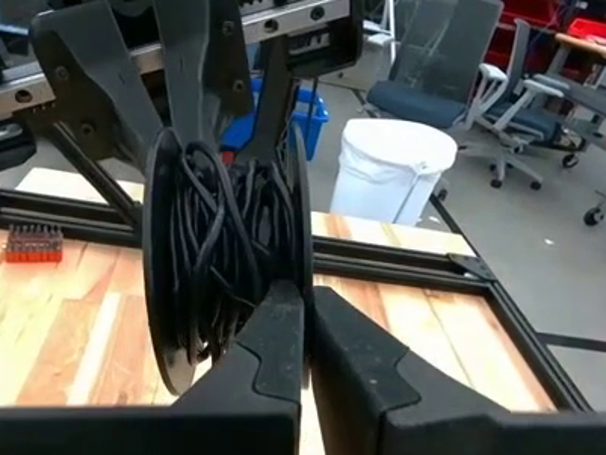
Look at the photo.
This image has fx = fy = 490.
<question>How much farther into the scene does point column 570, row 371 lie than point column 241, row 310?
a. 110 centimeters
b. 184 centimeters</question>
<answer>b</answer>
<question>Report the depth value at point column 398, row 79.
a. 310 centimeters
b. 570 centimeters</question>
<answer>a</answer>
<question>Please compare point column 581, row 34 and point column 464, row 118 and say which is nearer to the camera.
a. point column 581, row 34
b. point column 464, row 118</question>
<answer>b</answer>
